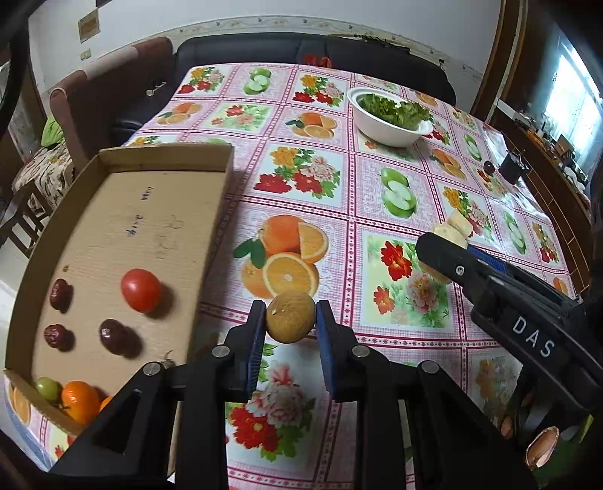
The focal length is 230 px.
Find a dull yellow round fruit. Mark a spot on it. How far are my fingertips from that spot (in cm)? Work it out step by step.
Where the fingertips would meet: at (289, 308), depth ≈ 13.1 cm
Dull yellow round fruit: at (292, 312), depth ≈ 11.0 cm
Ahead = object depth - fingertip depth = 11.0 - 13.1 = -2.1 cm
Right of the fingertips ≈ 0.1 cm
Down from the fingertips ≈ -0.3 cm
Straight-line distance = sqrt(ahead^2 + right^2 + down^2) = sqrt((-2.1)^2 + 0.1^2 + (-0.3)^2) = 2.1 cm
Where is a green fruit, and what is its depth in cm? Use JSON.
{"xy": [388, 174], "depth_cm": 28.0}
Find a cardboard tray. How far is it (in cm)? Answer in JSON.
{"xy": [143, 206], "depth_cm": 21.6}
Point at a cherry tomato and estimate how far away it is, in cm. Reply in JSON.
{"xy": [141, 288], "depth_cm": 14.1}
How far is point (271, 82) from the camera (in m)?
0.38
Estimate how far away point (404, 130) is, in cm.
26.5
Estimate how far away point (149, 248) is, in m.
0.19
